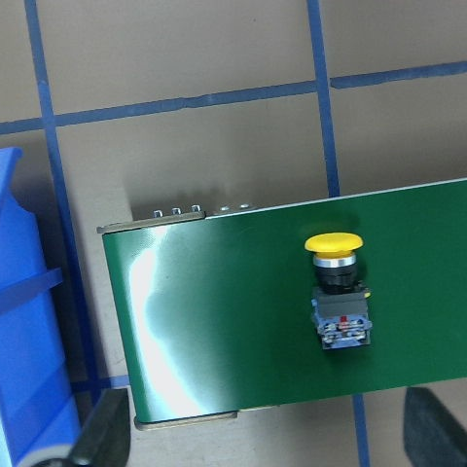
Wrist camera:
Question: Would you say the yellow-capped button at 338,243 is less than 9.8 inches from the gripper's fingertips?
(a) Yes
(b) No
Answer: (a) Yes

